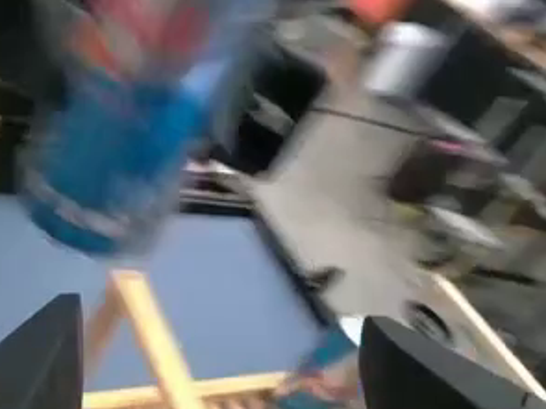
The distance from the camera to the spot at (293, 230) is 2859mm.
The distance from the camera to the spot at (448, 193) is 3723mm.
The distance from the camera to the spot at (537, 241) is 3345mm.
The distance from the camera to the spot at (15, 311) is 518mm.
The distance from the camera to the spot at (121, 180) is 173mm.
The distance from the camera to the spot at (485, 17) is 4600mm.
